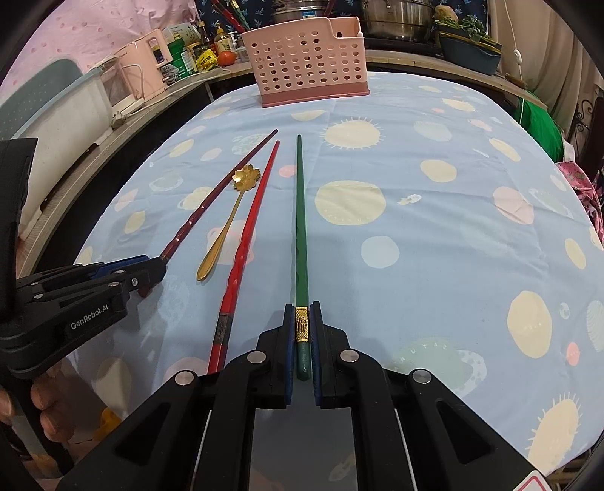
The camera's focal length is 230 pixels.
### Of the spot at pixel (315, 94) and the spot at pixel (237, 210), which one is farther from the camera?
Probably the spot at pixel (315, 94).

### Of the spot at pixel (483, 188) and the spot at pixel (449, 280), which one is farther from the camera?
Probably the spot at pixel (483, 188).

### Of the spot at pixel (217, 333) and the spot at pixel (480, 185), which one is farther from the camera?
Probably the spot at pixel (480, 185).

### depth from camera for the spot at pixel (371, 102)
(Unit: cm)
27.7 cm.

### Find the distance between the spot at pixel (449, 280) and the spot at pixel (483, 188). (Unit: cm)
Just about 10.7 cm.

### need distance the spot at pixel (480, 185) to the spot at pixel (371, 102)
(Unit: cm)
20.6 cm

